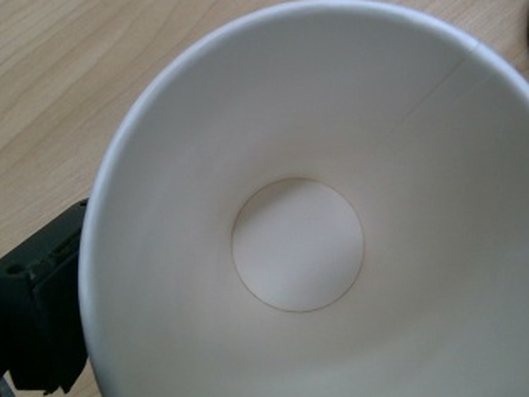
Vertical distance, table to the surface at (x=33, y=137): 0.0 cm
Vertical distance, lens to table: 16.7 cm
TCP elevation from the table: 5.6 cm
